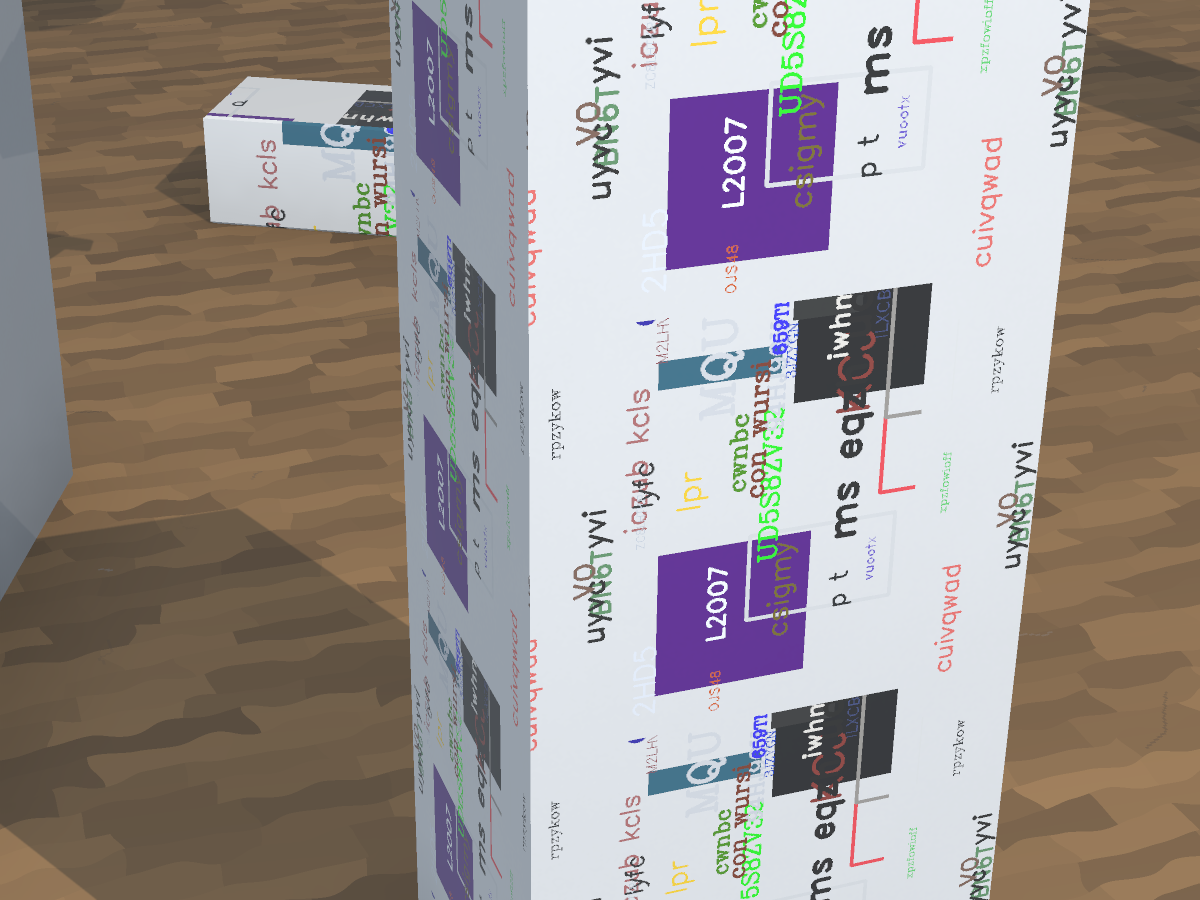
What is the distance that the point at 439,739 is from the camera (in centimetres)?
34.9

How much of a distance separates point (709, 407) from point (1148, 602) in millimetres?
258

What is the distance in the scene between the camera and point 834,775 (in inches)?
12.50

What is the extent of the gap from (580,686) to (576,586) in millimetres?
16

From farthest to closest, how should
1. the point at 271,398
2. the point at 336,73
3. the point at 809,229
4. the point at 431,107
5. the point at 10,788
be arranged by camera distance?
1. the point at 336,73
2. the point at 271,398
3. the point at 10,788
4. the point at 431,107
5. the point at 809,229

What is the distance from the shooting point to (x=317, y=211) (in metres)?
0.712

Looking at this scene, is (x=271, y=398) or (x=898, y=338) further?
(x=271, y=398)

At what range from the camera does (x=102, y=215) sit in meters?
0.726

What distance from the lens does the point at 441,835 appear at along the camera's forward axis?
358 millimetres

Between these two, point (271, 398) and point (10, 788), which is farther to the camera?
point (271, 398)

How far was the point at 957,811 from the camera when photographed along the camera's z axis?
12.95 inches

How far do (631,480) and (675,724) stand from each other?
1.56 inches

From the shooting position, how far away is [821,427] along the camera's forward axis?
0.953 feet

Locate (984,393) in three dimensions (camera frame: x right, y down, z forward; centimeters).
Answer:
(5.2, -0.8, 29.7)

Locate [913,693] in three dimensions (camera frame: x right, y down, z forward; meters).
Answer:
(0.045, 0.035, 0.316)

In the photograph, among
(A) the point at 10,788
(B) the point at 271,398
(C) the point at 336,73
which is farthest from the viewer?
(C) the point at 336,73

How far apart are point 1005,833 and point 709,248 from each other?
199 mm

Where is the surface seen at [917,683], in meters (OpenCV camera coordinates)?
(0.045, 0.033, 0.315)

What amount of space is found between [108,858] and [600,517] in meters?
0.180

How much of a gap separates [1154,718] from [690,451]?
21.9 cm

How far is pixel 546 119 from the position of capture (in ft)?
0.847

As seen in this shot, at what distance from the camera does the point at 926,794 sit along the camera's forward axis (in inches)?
12.80
